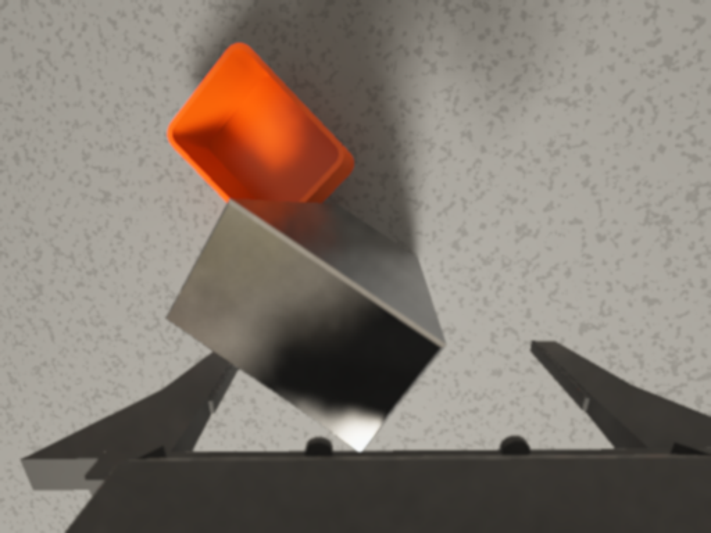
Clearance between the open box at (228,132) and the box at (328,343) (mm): 7
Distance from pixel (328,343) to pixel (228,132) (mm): 164
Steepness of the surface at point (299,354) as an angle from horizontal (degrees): 0
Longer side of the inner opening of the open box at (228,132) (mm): 68
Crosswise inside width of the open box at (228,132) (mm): 54
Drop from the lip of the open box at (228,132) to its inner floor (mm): 32
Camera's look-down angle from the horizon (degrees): 77
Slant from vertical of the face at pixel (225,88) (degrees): 0
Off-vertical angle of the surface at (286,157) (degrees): 90
